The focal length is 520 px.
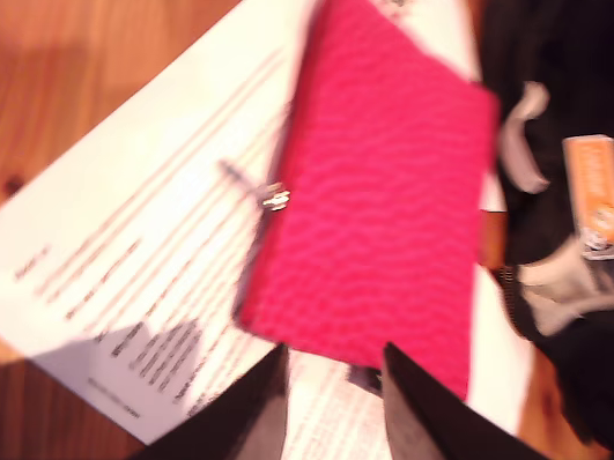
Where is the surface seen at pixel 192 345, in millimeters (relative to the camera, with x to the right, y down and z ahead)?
(-47, 48, 218)

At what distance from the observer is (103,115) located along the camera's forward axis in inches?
8.66

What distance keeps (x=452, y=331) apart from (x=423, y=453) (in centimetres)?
19.6

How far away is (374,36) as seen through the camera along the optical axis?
0.972 feet

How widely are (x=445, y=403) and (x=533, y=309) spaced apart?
306 mm

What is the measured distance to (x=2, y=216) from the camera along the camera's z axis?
187mm

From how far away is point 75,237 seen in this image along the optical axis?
7.90 inches

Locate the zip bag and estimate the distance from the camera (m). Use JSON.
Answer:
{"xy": [371, 201], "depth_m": 0.259}

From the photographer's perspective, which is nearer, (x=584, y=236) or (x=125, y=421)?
(x=125, y=421)

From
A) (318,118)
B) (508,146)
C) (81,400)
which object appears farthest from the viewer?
(508,146)

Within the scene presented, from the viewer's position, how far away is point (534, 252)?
39.6cm

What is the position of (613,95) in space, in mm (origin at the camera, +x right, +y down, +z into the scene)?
(276, -121, 468)

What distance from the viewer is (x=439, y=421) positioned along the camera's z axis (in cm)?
8.9

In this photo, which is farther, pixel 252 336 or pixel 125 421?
pixel 252 336

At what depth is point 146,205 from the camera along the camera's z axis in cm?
22.1

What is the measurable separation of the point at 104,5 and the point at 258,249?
0.124 m

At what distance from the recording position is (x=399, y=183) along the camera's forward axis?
27.3 centimetres

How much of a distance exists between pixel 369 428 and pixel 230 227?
125 mm
